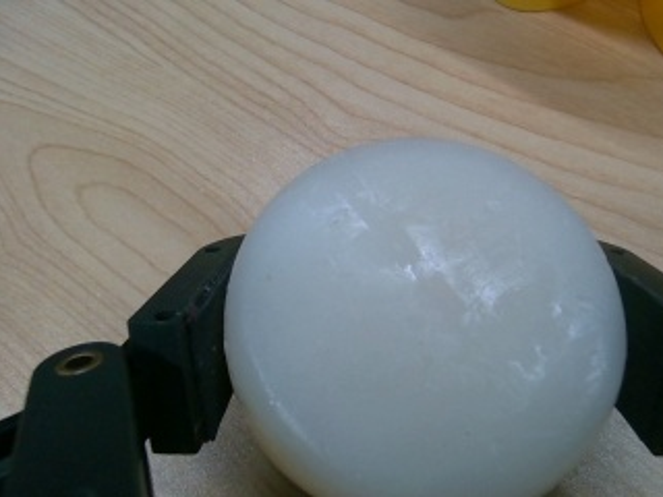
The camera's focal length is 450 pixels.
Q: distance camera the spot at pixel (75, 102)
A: ~0.142 m.
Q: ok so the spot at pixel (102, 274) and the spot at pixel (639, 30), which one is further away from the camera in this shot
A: The spot at pixel (639, 30).
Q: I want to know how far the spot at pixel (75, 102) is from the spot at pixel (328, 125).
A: ~0.077 m.
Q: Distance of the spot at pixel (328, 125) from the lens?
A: ~0.130 m.
